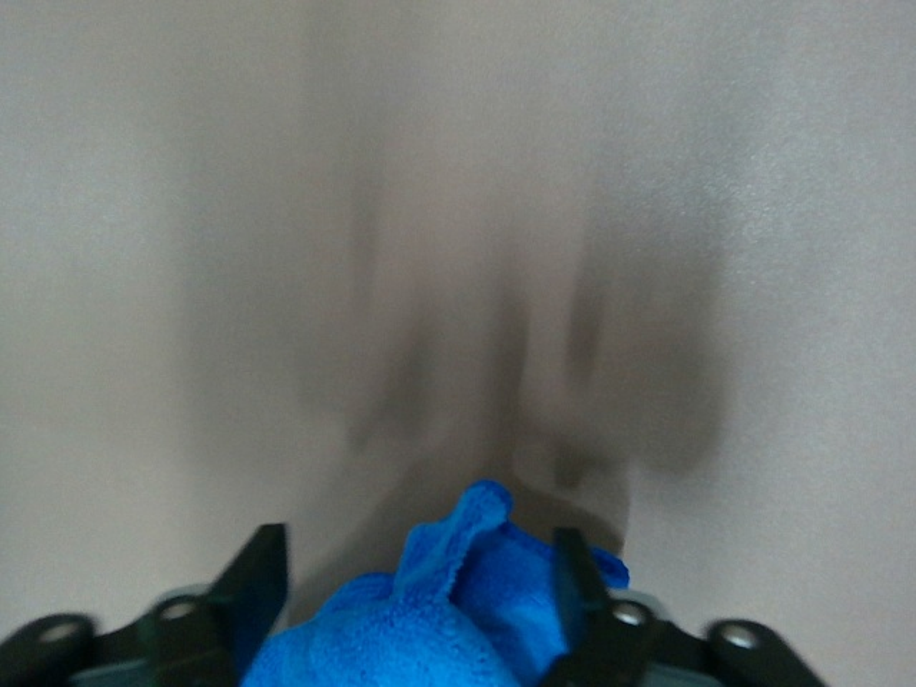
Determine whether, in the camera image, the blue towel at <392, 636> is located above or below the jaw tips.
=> below
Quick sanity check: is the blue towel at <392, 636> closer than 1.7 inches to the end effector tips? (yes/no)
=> yes
